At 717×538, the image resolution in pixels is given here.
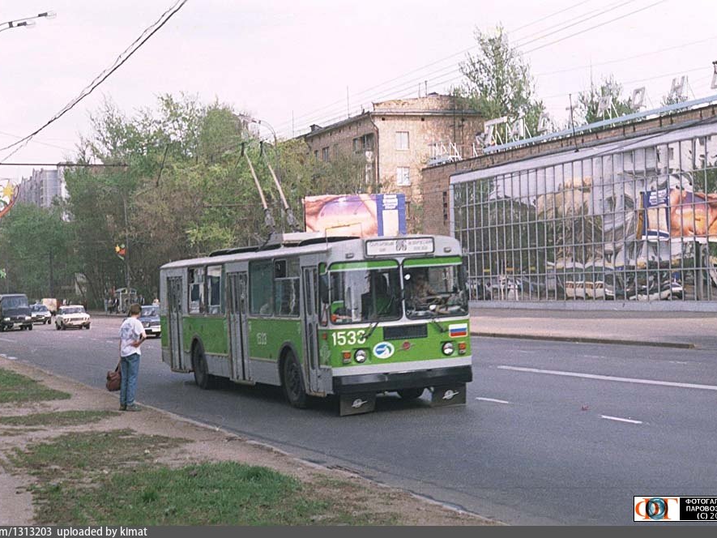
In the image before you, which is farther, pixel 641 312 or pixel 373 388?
pixel 641 312

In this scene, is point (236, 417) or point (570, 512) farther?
point (236, 417)

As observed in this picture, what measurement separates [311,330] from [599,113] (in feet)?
181

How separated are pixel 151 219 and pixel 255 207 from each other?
818cm

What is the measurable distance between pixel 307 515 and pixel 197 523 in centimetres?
80

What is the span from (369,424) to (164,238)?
64325 mm

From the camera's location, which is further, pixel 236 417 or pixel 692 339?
pixel 692 339

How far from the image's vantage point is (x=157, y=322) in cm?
4601

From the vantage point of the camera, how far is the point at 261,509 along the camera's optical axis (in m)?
8.58

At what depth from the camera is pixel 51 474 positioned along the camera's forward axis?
35.1 feet

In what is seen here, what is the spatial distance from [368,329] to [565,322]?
3153cm

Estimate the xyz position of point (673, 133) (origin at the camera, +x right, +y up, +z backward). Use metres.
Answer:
(14.83, 6.39, -54.16)

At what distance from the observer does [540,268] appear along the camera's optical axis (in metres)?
65.2

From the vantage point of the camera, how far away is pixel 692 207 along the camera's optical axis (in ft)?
174

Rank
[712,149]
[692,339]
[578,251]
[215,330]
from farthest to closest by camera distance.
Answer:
1. [578,251]
2. [712,149]
3. [692,339]
4. [215,330]

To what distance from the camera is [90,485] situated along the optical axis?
997cm

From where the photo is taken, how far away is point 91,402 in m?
19.0

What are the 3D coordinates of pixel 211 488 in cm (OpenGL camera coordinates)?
(-122, -183, -953)

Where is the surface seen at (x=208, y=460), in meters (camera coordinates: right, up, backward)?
(-1.51, -1.93, -11.52)

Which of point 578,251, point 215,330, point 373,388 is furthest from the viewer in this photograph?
point 578,251

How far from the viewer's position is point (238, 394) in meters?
21.3

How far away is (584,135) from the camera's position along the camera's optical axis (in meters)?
62.0

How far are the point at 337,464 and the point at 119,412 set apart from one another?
20.1 ft
